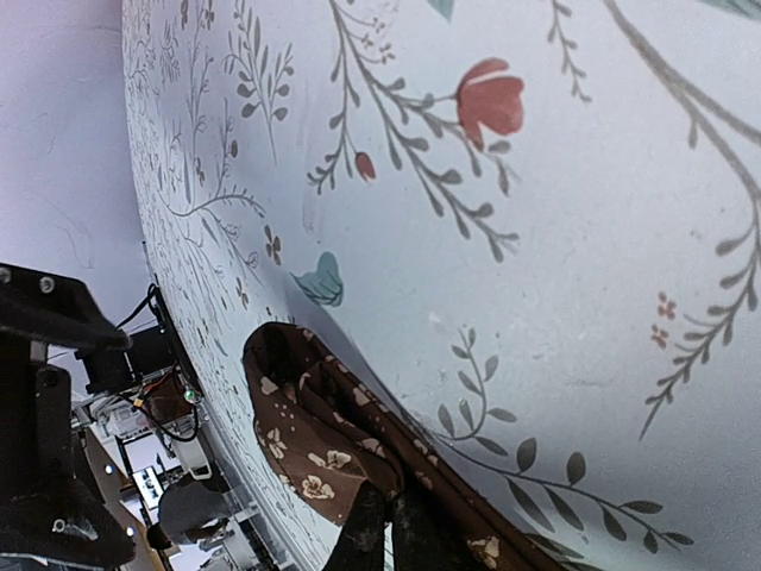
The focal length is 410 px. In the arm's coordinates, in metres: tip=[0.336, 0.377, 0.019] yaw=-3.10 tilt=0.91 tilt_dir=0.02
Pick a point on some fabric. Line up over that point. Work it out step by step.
Fabric: pixel (309, 440)
Where the gripper would land: (407, 477)
Gap right in the image ~ -0.014 m
Gap up in the image ~ 0.014 m
Image right, in the arm's axes = (cos(yaw), sin(yaw)) = (cos(-3.10), sin(-3.10)) = (-0.999, -0.042)
Image up, in the arm's axes = (-sin(yaw), cos(yaw)) = (0.042, -0.999)
Move = gap right * image right + gap up * image up = -0.014 * (-0.999, -0.042) + 0.014 * (0.042, -0.999) = (0.015, -0.013) m
New position = tip + move = (0.336, 0.377) + (0.015, -0.013) = (0.351, 0.364) m
Distance to move = sqrt(0.015**2 + (-0.013)**2) = 0.01985 m
Lined up to begin with (within 0.02 m)? 0.01985 < 0.02, so yes
